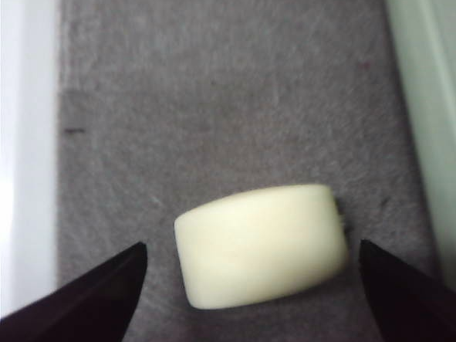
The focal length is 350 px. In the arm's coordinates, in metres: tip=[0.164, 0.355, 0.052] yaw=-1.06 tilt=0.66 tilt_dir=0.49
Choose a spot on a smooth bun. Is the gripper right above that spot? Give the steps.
Smooth bun: pixel (261, 244)
Spot straight below the gripper: (255, 253)
Error right in the image ≈ 0.001 m
Error up in the image ≈ 0.003 m
Image right, in the arm's axes = (cos(yaw), sin(yaw)) = (cos(-1.06), sin(-1.06)) = (0.489, -0.872)
Image up, in the arm's axes = (-sin(yaw), cos(yaw)) = (0.872, 0.489)
Move = error right × image right + error up × image up = 0.001 × (0.489, -0.872) + 0.003 × (0.872, 0.489) = (0.003, 0.001) m
New position = tip + move = (0.164, 0.355) + (0.003, 0.001) = (0.167, 0.356) m
Distance to move = √(0.003² + 0.001²) = 0.003 m
Lined up (within 0.02 m)? 0.003 < 0.02, so yes
